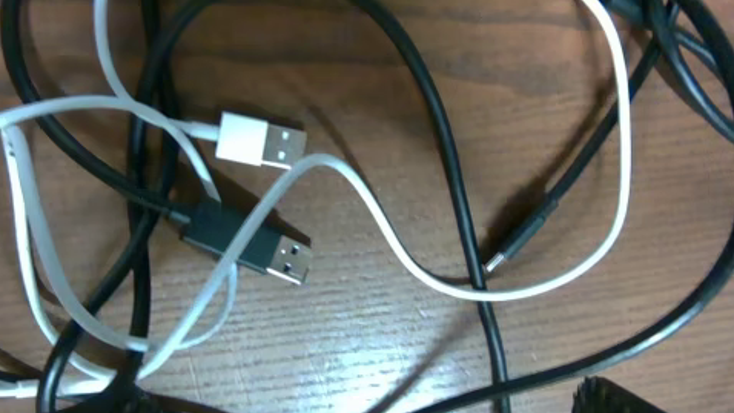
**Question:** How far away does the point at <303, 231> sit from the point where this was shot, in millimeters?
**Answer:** 162 mm

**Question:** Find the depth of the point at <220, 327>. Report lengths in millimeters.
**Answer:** 162 mm

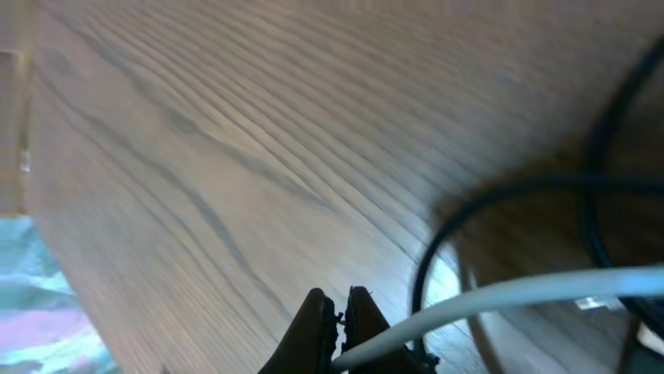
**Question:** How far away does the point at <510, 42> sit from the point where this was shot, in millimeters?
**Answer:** 110 mm

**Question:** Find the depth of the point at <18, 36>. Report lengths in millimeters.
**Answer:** 361 mm

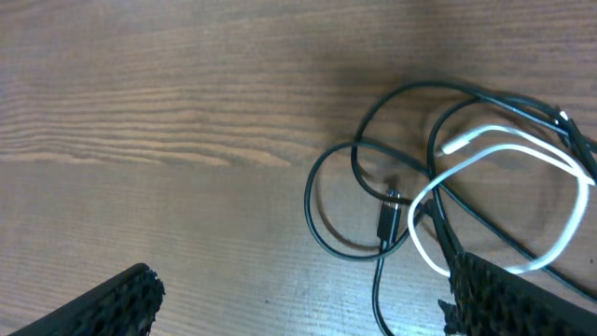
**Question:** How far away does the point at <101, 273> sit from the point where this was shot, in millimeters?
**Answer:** 315 mm

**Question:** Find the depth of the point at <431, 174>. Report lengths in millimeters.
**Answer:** 233 mm

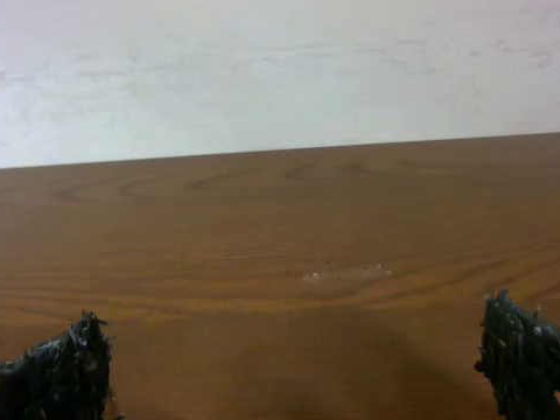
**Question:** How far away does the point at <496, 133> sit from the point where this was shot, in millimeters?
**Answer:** 596 mm

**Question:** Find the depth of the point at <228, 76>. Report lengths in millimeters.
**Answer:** 553 mm

